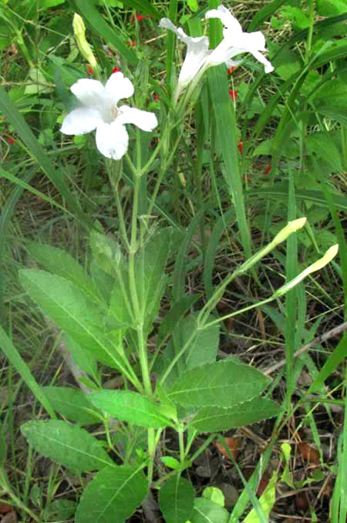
<question>How long is the green stem located at x=115, y=184 please? Use cm.</question>
<answer>Around 4.3 centimetres</answer>
<question>what depth is the unopened bud located at x=308, y=271 at
Use cm.</question>
<answer>Around 43.4 centimetres</answer>
<question>Check the length of the unopened bud located at x=308, y=271. Use cm.</question>
<answer>Around 3.9 centimetres</answer>
<question>The green stem located at x=115, y=184 — how wide is it in reality? Use cm.</question>
<answer>Around 0.2 centimetres</answer>
